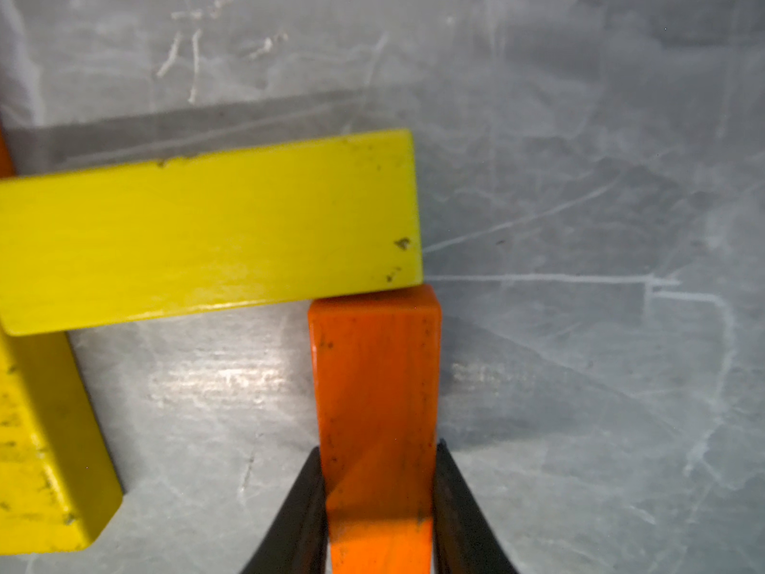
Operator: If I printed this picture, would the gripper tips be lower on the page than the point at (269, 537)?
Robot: No.
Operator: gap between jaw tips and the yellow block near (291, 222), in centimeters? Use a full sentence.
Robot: From the end effector fingertips to the yellow block near (291, 222) it is 7.1 cm.
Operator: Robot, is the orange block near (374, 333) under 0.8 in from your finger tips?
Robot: No.
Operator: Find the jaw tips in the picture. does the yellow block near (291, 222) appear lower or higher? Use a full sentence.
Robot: In the picture, the yellow block near (291, 222) appears higher than the jaw tips.
